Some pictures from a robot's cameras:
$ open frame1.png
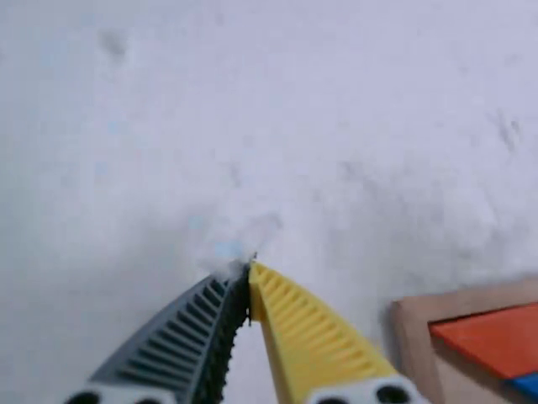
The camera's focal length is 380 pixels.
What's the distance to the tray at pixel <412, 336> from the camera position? 6.0 inches
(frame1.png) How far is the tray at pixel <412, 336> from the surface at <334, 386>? 3.5 inches
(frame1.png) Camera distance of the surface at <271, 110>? 7.0 inches
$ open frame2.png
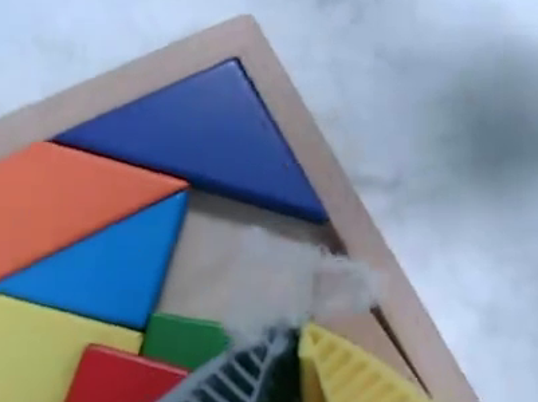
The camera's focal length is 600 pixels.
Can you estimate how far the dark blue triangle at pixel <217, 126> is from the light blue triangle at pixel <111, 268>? 1.7 inches
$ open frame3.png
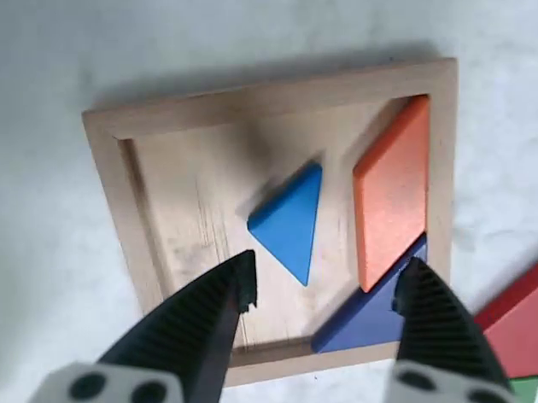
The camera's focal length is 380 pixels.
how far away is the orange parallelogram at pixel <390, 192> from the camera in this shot 5.6 inches
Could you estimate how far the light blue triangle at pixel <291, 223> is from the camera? 5.7 inches
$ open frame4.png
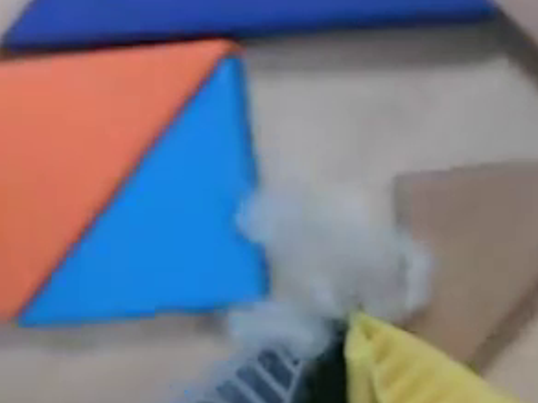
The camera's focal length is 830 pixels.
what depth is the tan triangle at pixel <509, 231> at 4.6 inches
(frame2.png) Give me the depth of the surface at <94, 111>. 6.0 inches
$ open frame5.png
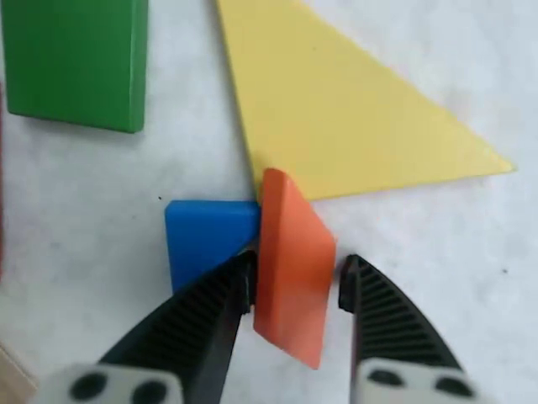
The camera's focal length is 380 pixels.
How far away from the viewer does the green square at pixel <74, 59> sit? 3.9 inches
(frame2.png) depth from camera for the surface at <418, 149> 6.5 inches
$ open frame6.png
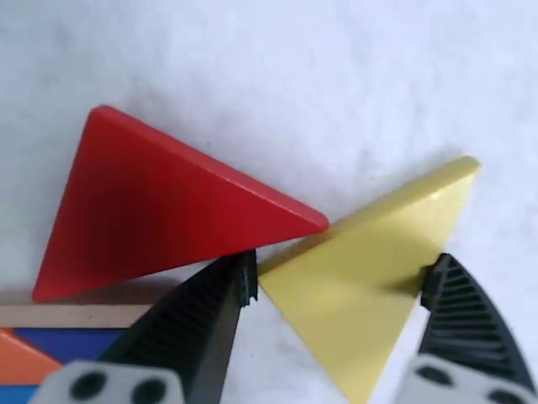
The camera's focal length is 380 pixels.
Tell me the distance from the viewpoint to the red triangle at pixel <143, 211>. 4.2 inches
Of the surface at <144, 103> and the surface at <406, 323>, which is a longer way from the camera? the surface at <406, 323>
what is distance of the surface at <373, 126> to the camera 4.2 inches
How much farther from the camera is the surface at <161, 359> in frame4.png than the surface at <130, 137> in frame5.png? 0.9 inches
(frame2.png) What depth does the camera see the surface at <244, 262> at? 6.0 inches
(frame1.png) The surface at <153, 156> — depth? 6.6 inches
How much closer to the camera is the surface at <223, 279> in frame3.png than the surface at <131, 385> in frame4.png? 0.8 inches
